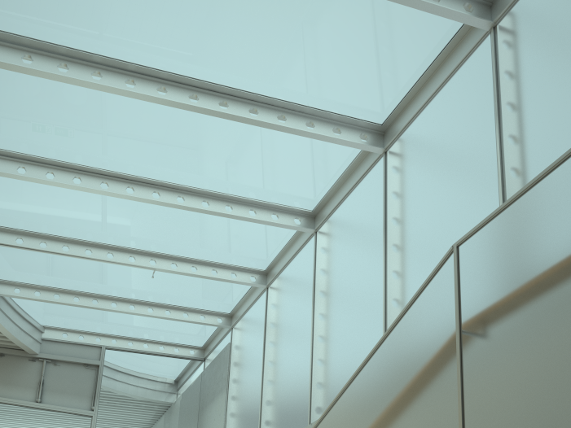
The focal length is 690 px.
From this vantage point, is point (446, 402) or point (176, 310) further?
point (176, 310)

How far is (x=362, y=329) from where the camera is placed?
710cm

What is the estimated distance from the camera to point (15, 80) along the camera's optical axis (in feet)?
23.1

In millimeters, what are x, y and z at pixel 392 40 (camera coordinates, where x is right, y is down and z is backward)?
(907, -1419, -6811)

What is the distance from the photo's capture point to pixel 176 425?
12.2m

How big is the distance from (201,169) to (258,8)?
90.5 inches

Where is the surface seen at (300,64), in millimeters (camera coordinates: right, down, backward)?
(125, -1281, -7008)

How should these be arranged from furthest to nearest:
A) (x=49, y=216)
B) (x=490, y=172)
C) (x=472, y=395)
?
1. (x=49, y=216)
2. (x=490, y=172)
3. (x=472, y=395)

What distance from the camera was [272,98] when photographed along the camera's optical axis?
7.36 metres

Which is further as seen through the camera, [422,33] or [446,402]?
[422,33]

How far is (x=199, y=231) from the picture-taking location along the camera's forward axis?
949 centimetres

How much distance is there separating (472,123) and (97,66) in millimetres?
3341

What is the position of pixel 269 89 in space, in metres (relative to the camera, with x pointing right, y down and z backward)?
(-0.17, -1.12, -7.26)

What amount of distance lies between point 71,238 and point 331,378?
4.27 metres

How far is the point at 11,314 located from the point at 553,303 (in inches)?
412

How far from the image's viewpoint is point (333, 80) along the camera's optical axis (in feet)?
23.6

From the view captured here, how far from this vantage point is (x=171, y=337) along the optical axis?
12.7 meters

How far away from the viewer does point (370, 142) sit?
7735 mm

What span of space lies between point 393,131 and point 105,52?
2.89 meters

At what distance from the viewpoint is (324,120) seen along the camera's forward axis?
7635mm

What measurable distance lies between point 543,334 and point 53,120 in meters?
6.30

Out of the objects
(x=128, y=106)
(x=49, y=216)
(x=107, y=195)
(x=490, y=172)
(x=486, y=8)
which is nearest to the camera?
(x=490, y=172)
